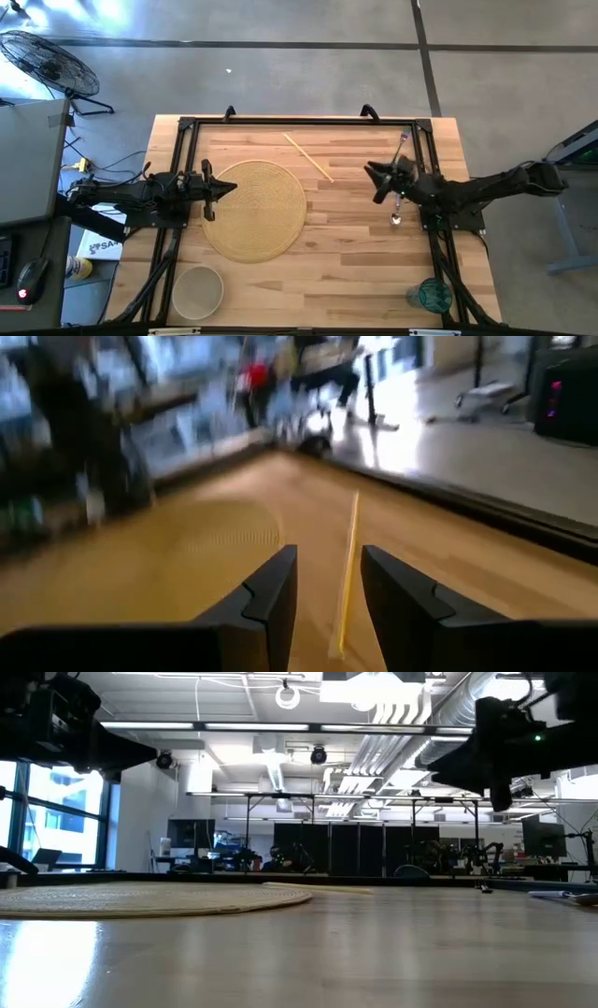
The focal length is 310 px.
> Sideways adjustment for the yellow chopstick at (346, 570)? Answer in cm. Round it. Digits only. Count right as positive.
+3
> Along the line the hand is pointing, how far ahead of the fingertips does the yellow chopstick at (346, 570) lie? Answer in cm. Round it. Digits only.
19
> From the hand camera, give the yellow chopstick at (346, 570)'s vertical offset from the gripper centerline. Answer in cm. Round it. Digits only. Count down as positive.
+13
